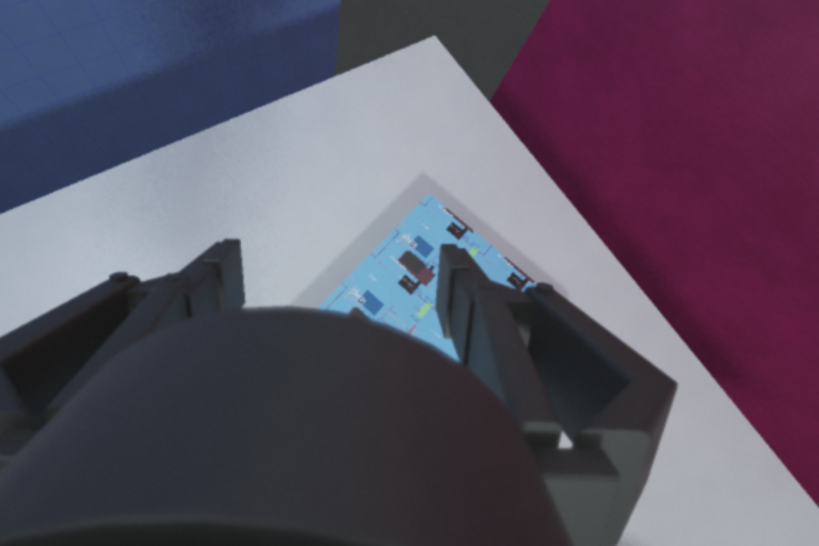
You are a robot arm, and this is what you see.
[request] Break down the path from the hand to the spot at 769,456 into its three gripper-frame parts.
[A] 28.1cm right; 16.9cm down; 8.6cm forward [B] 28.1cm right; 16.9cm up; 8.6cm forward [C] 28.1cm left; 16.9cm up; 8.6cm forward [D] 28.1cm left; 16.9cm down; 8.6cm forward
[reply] [A] 28.1cm right; 16.9cm down; 8.6cm forward
